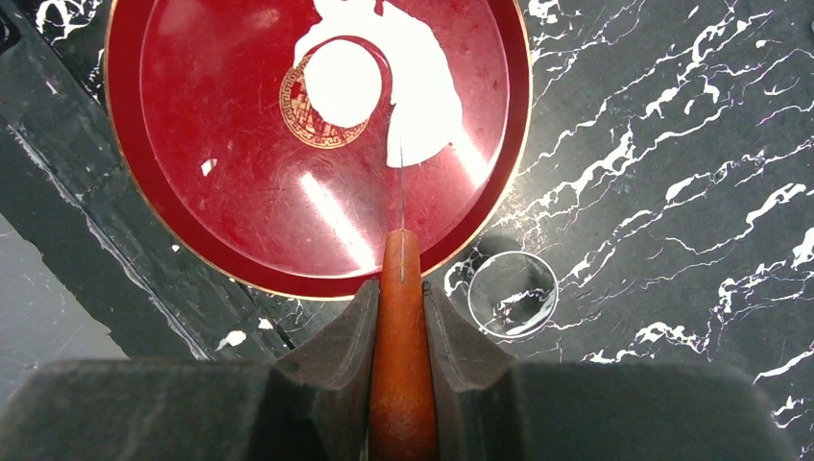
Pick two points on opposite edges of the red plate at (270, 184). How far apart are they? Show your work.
Physical span ~ 29.8 cm
Opposite edges: (121, 148), (521, 148)
Span in the image = 521 - 121 = 400 px
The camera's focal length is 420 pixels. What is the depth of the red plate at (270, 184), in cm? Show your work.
Depth = focal length * physical span / span in the image = 420 * 29.8 / 400 = 31.3 cm
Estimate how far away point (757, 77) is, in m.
0.322
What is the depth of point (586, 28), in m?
0.312
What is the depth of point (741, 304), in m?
0.359
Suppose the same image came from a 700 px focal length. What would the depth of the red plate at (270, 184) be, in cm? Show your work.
Depth = focal length * physical span / span in the image = 700 * 29.8 / 400 = 52.1 cm
